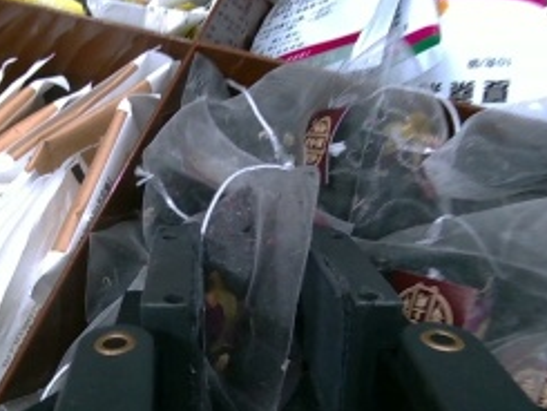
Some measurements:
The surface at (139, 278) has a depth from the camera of 11.6 cm.
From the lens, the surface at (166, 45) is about 14.3 cm away.
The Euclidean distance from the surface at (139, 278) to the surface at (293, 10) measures 12.3 cm.
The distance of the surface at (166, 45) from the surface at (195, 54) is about 1.0 cm.
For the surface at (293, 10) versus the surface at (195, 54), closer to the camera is the surface at (195, 54).
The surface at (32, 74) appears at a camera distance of 15.2 cm.
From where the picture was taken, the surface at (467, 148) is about 12.4 cm away.
